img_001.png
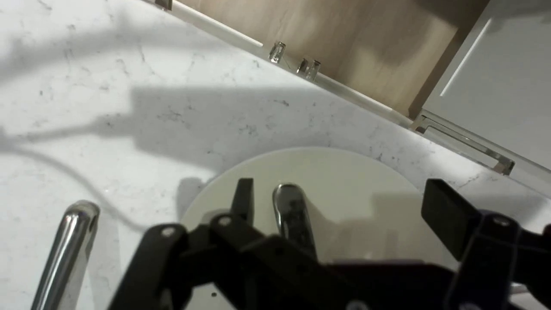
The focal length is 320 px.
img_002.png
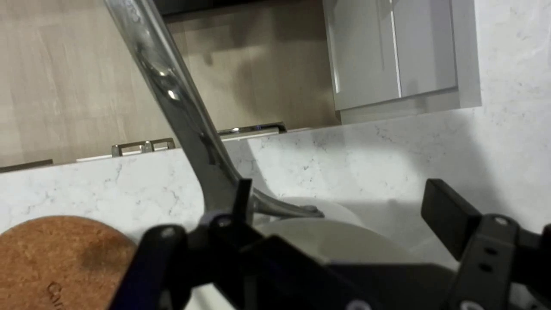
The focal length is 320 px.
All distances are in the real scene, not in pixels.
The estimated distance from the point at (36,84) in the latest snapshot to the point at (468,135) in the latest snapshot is 148.6 cm.
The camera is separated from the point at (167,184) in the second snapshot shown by 29.9 cm.
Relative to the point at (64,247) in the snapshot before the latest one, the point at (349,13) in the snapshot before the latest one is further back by 85.6 cm.
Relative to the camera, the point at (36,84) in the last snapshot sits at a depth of 123.6 cm.
